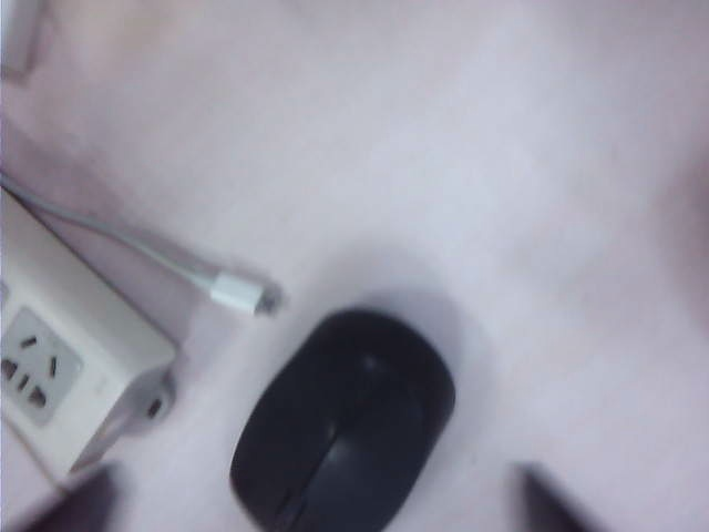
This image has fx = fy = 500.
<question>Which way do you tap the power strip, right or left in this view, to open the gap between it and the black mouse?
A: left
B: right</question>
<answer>A</answer>
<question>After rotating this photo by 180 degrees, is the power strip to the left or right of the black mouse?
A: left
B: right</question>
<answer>B</answer>
